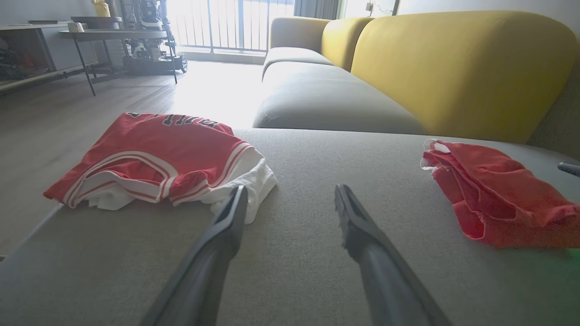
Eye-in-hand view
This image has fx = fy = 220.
Relative to the camera, point (259,149) sits at a depth of 39.7 cm.
As the crow flies, point (259,149) to the floor located at (67,113) is 185.3 cm.
Comparing the floor located at (67,113) and point (323,208), the smaller distance from the camera belongs to point (323,208).
